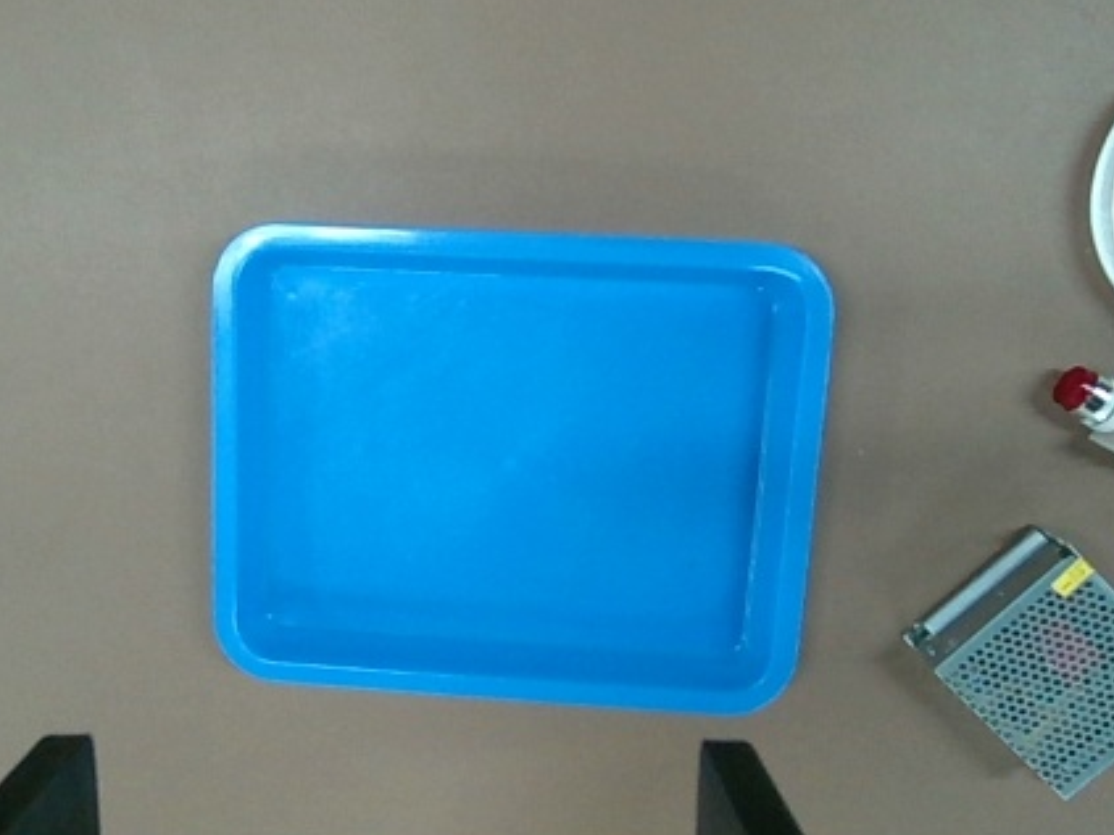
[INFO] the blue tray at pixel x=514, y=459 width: 33.4 centimeters
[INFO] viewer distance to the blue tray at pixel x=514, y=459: 59.3 centimeters
